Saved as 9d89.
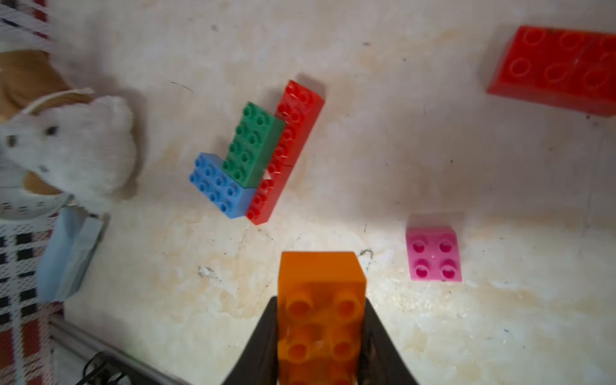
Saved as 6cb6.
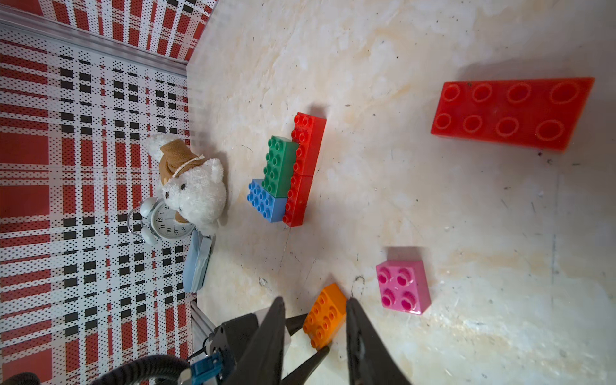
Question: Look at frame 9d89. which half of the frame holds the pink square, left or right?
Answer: right

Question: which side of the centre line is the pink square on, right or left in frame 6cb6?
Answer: right

